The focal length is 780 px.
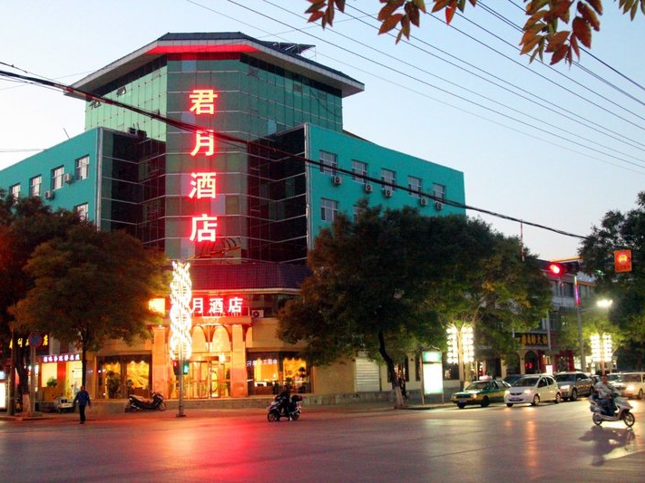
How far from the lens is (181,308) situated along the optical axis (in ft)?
133

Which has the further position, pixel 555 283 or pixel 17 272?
pixel 555 283

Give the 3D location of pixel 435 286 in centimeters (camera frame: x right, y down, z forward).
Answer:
(624, 249, 4273)

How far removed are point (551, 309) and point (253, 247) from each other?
21.0 metres

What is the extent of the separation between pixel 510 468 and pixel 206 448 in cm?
833

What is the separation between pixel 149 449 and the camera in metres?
19.6

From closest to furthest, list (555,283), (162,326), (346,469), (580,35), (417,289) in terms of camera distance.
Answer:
(580,35)
(346,469)
(417,289)
(162,326)
(555,283)

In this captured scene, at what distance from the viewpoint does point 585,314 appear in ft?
221

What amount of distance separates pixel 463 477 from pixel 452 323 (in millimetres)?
34417

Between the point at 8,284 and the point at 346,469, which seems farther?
the point at 8,284

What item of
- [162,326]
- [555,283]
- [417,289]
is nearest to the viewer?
[417,289]

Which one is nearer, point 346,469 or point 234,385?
point 346,469

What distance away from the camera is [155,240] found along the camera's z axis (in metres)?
55.2

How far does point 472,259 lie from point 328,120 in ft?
80.2

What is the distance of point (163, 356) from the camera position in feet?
158

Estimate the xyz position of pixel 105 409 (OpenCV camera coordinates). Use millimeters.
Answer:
(-13074, 10121, 47023)

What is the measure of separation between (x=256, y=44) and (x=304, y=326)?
24.3 metres

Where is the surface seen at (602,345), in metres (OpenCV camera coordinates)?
(21.56, 8.02, 59.63)

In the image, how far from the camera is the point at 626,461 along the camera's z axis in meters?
14.7

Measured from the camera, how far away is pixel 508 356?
54.0 m

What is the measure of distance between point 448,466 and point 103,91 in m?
56.8

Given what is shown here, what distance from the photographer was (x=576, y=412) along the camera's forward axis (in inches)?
1227

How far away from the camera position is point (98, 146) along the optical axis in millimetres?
57021
